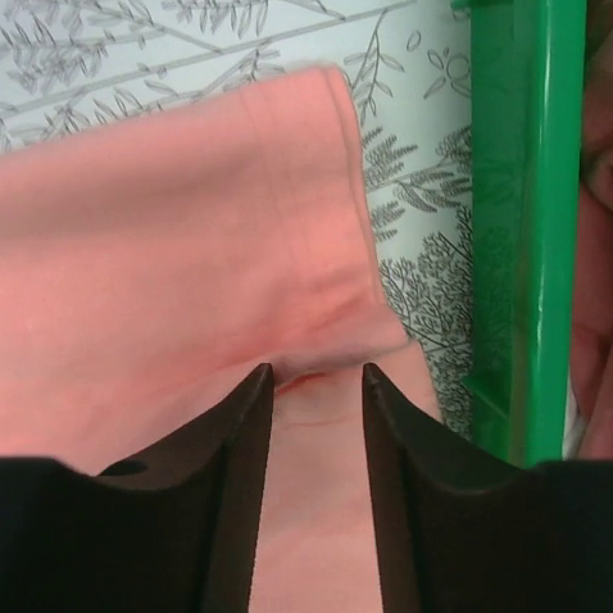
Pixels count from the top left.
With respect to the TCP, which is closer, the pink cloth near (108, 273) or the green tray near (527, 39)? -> the pink cloth
